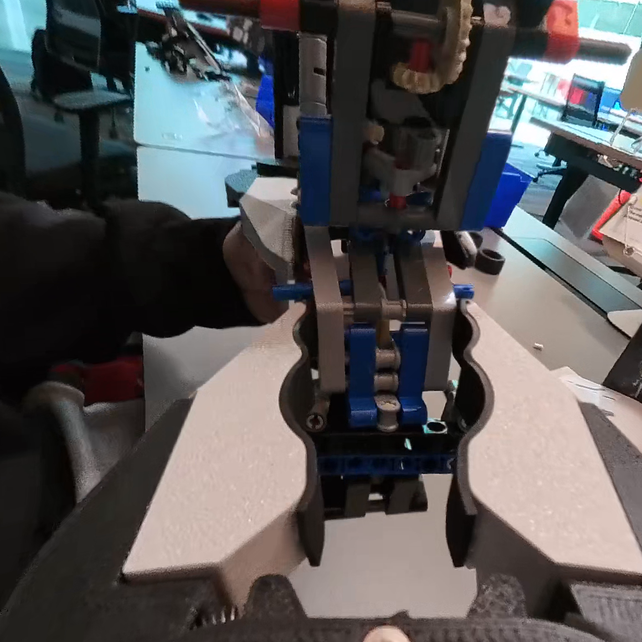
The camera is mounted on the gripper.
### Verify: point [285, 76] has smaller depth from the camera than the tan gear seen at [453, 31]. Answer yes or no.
no

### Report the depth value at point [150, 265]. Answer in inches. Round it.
around 13 in

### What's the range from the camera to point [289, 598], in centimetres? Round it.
around 6 cm

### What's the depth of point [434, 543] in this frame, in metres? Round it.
around 0.27 m

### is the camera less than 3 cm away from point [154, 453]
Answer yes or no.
no

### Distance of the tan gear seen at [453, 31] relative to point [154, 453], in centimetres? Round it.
around 10 cm

